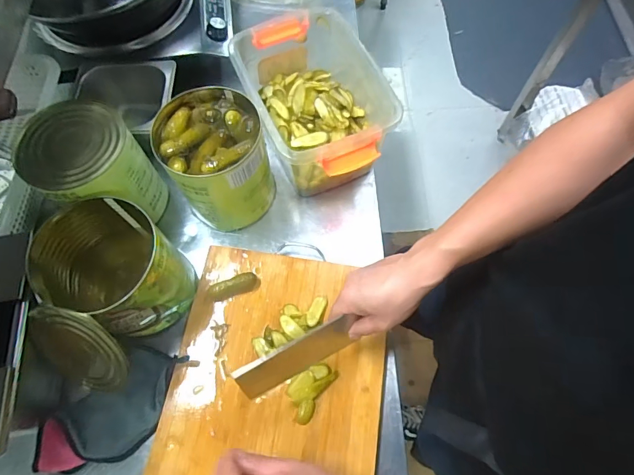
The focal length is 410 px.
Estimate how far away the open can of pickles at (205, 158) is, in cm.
64.4
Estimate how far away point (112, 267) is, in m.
0.501
